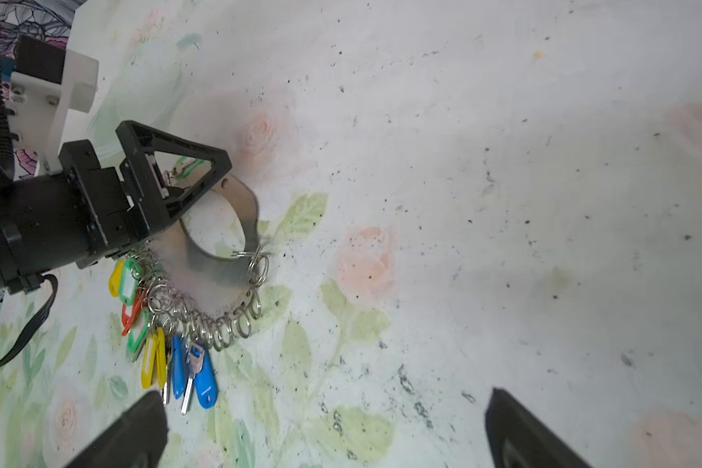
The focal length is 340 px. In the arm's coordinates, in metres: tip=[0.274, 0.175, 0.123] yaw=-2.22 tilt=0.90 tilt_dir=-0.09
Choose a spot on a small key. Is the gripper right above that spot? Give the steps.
Small key: at (197, 353)
Where the gripper would land: (438, 360)
Error right in the picture ≈ -0.199 m
Error up in the picture ≈ -0.006 m (measured in the arm's xy plane; from this camera angle, the point appears above the landing spot)
Picture right, in the arm's axes = (cos(yaw), sin(yaw)) = (cos(-2.22), sin(-2.22)) = (-0.605, -0.797)
Picture up, in the arm's axes = (-sin(yaw), cos(yaw)) = (0.797, -0.605)
Move = error right · picture right + error up · picture up = -0.199 · (-0.605, -0.797) + (-0.006) · (0.797, -0.605) = (0.116, 0.162) m
New position = tip + move = (0.274, 0.175) + (0.116, 0.162) = (0.390, 0.337) m
Length of the move = √(0.116² + 0.162²) = 0.199 m
Lined up (within 0.02 m)? 0.199 ≥ 0.02, so no
